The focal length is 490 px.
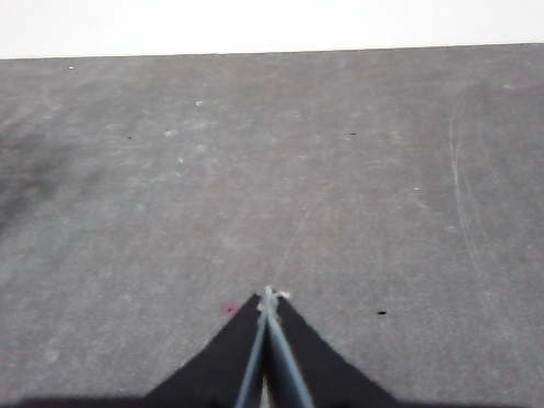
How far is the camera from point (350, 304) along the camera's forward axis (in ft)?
0.972

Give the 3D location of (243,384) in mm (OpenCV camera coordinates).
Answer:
(-5, 31, 85)

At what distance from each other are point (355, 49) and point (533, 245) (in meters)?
0.459

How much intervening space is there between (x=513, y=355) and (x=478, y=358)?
19 millimetres

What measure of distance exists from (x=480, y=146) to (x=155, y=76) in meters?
0.419

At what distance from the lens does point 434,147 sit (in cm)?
46.2

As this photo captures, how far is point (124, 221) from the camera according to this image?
0.379 m

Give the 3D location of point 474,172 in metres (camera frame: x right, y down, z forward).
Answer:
(0.170, -0.026, 0.420)

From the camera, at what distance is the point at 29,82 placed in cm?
66.5

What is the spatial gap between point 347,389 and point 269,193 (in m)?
0.327

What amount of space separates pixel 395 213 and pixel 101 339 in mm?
222

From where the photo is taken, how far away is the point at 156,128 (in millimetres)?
521

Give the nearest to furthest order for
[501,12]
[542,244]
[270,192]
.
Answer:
[542,244] < [270,192] < [501,12]

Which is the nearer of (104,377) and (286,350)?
(286,350)

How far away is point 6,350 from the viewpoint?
0.277 meters

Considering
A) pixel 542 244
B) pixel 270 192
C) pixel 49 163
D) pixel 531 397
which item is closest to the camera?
pixel 531 397

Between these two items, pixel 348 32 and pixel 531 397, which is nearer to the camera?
pixel 531 397

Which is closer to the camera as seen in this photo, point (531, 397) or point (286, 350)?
point (286, 350)

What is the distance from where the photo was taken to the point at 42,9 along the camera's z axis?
27.74 inches

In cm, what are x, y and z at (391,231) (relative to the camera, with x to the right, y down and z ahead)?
(8.6, 1.9, 35.6)

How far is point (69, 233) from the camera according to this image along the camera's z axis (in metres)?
0.368

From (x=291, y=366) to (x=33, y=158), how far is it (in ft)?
1.483

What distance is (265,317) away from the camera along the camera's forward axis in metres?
0.112
